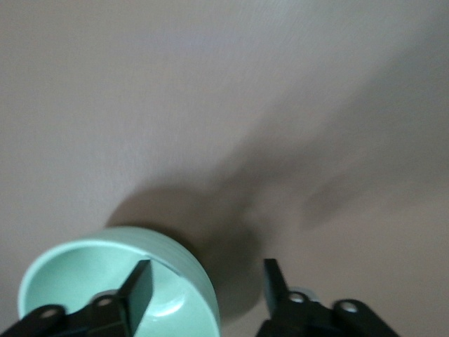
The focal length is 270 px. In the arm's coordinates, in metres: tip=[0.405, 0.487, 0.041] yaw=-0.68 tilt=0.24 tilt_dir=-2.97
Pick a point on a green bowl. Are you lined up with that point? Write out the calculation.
Green bowl: at (81, 268)
Where the gripper would land: (219, 233)
Offset right in the image ~ -0.091 m
Offset up in the image ~ -0.015 m
Image right, in the arm's axes = (cos(yaw), sin(yaw)) = (cos(-0.68), sin(-0.68)) = (0.778, -0.629)
Image up, in the arm's axes = (-sin(yaw), cos(yaw)) = (0.629, 0.778)
Move = offset right * image right + offset up * image up = -0.091 * (0.778, -0.629) + (-0.015) * (0.629, 0.778) = (-0.080, 0.046) m
New position = tip + move = (0.405, 0.487) + (-0.080, 0.046) = (0.325, 0.533) m
Length of the move = sqrt((-0.080)**2 + 0.046**2) = 0.092 m
Lined up (within 0.02 m)? 0.092 >= 0.02, so no
